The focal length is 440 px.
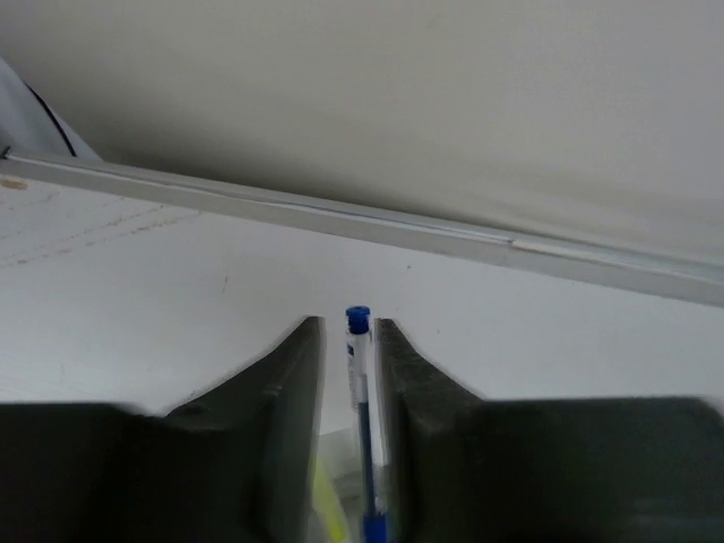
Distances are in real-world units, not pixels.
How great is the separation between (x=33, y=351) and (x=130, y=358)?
0.243 ft

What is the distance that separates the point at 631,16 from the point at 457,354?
0.23 m

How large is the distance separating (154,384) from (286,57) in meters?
0.25

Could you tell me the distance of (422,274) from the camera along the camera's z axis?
363 mm

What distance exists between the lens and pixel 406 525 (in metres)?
0.07

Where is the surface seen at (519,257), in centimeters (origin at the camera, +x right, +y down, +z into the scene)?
(13.2, -1.8, 37.6)

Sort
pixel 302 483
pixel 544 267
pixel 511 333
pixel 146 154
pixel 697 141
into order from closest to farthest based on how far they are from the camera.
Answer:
pixel 302 483, pixel 697 141, pixel 511 333, pixel 544 267, pixel 146 154

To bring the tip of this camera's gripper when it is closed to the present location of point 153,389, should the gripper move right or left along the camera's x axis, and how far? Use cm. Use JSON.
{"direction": "left", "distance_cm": 14.5}

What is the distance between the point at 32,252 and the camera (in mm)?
370

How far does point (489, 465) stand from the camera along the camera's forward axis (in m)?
0.03

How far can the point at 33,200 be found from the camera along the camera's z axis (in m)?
0.40

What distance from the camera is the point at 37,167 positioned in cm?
42.2

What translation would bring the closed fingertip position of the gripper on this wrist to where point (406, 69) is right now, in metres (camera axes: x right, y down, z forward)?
(0.032, -0.149, 0.132)

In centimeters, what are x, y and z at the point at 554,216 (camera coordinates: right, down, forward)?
(16.1, -5.2, 37.3)

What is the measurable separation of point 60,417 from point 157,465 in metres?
0.01

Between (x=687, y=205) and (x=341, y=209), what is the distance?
0.897 feet

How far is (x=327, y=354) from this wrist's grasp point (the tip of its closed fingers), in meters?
0.18

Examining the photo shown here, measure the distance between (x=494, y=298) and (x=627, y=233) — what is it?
0.426 feet

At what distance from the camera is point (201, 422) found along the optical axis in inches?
2.52

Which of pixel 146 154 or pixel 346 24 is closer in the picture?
pixel 346 24

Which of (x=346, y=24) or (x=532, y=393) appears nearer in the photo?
(x=346, y=24)

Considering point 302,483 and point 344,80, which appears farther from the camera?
point 344,80

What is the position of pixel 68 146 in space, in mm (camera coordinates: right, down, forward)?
(-333, -148, 492)

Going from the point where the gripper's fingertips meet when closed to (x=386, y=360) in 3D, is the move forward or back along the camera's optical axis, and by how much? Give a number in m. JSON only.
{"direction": "back", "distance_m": 0.046}

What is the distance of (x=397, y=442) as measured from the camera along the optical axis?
71 mm

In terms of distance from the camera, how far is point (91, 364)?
321mm

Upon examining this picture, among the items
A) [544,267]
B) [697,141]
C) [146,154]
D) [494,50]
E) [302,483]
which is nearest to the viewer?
[302,483]
